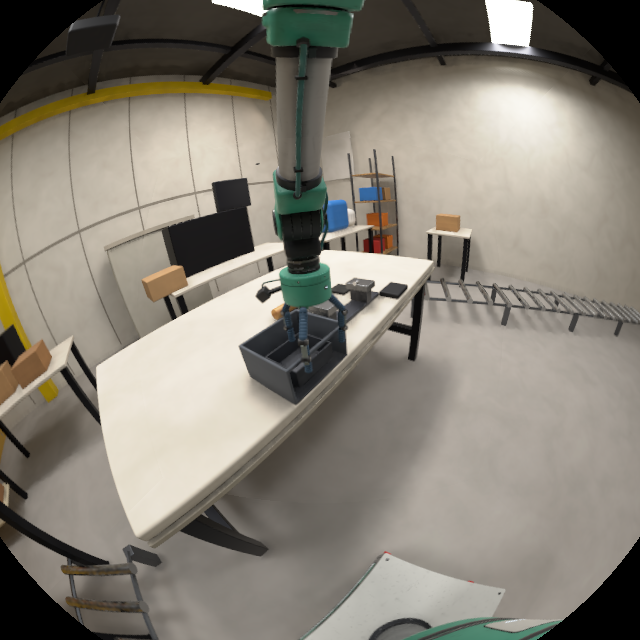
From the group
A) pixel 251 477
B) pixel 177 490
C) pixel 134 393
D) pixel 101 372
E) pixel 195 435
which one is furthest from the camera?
pixel 251 477

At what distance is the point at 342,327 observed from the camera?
1.765 feet

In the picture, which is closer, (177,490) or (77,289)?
(177,490)

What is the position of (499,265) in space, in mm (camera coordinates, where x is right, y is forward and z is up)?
(3010, 3024, 914)

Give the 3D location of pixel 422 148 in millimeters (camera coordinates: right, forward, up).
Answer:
(1715, 2892, 2869)

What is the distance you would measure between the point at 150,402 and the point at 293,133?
2.434 ft

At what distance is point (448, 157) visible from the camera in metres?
2.718

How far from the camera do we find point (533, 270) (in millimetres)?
2626

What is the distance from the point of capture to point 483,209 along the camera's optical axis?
2797mm

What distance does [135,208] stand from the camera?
2.150 metres

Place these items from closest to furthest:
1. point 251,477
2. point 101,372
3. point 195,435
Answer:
1. point 195,435
2. point 101,372
3. point 251,477

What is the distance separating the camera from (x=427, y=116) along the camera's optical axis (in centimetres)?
250.3

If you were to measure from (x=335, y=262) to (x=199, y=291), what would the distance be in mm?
2222

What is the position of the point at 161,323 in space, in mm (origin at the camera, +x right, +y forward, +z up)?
(-2037, 2517, -45)

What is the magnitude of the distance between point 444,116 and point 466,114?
1.254ft

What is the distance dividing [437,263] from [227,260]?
3.275m

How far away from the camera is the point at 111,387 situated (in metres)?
0.594

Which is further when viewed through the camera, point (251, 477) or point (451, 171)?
point (451, 171)

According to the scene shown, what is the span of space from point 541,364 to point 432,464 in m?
1.407

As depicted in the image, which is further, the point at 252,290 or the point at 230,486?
the point at 252,290

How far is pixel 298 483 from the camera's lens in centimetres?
99.0

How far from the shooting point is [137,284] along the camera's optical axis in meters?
2.157

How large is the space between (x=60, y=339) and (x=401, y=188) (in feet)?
18.864
